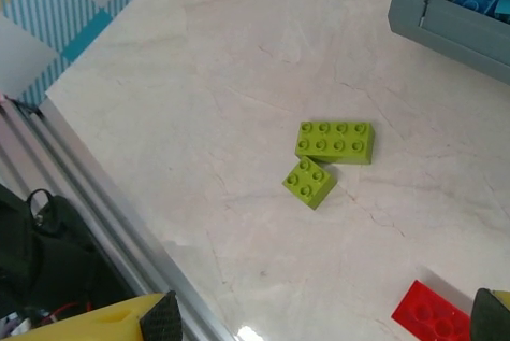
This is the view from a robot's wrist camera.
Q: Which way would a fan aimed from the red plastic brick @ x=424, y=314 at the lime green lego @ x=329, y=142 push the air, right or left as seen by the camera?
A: left
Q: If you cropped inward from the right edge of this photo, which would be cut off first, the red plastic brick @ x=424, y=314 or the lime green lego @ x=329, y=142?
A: the red plastic brick
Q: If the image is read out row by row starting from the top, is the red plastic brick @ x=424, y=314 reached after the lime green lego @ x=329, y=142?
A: yes
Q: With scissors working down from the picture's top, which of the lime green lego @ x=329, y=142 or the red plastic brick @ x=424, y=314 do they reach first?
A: the lime green lego
